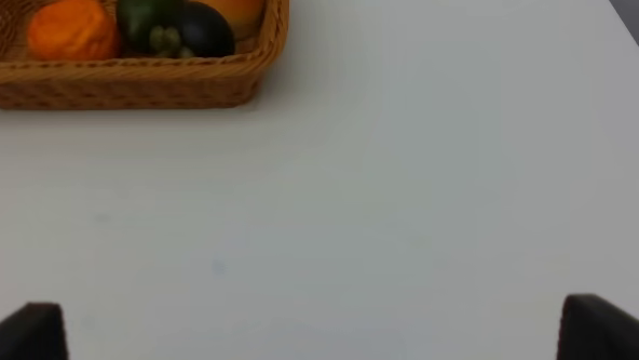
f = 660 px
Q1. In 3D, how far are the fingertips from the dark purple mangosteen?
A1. ~428 mm

